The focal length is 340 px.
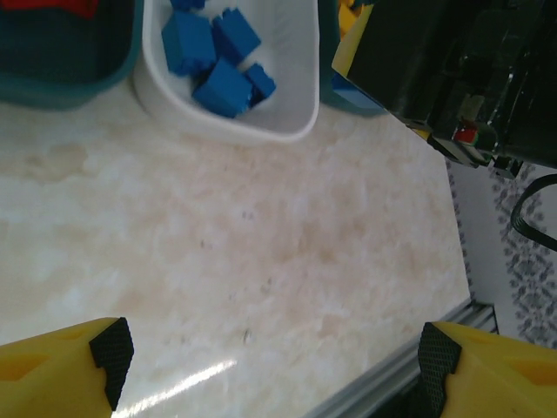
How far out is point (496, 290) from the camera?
645 mm

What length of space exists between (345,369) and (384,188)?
0.800 feet

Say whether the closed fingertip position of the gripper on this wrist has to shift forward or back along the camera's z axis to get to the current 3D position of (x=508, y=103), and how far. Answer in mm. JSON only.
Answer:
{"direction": "forward", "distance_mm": 37}

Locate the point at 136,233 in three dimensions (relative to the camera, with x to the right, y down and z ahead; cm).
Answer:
(-10.9, 1.7, 27.2)

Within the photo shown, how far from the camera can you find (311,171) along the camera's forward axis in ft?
1.309

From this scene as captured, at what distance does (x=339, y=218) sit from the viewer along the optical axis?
420mm

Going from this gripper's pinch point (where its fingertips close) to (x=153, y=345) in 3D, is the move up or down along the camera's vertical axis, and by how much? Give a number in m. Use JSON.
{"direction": "down", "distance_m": 0.072}

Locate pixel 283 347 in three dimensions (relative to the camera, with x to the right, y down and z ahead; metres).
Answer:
(0.011, 0.137, 0.347)

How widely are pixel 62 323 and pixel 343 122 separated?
1.218 feet

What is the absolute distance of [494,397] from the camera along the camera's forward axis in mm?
64

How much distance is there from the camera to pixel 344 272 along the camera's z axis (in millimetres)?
414

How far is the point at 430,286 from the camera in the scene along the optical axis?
1.735 feet

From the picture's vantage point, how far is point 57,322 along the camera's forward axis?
0.767ft

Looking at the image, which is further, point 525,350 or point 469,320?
point 469,320

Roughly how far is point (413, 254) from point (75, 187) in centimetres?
45.0

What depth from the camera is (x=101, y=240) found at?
256 mm

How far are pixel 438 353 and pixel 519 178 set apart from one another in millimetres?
648

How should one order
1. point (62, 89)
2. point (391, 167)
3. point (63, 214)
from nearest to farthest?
point (62, 89) < point (63, 214) < point (391, 167)

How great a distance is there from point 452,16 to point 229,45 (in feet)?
0.710

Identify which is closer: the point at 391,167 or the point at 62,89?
the point at 62,89

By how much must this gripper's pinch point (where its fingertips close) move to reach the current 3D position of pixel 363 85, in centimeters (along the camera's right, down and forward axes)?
(4.3, -9.5, 7.0)

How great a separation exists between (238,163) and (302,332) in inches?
7.45

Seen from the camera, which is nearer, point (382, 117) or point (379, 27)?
point (379, 27)

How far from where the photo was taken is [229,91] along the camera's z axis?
30.1cm

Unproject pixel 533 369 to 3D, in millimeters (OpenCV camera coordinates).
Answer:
(54, 33, 70)

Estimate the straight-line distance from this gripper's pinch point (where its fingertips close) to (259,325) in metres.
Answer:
0.251

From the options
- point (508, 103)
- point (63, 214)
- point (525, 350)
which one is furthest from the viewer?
point (63, 214)
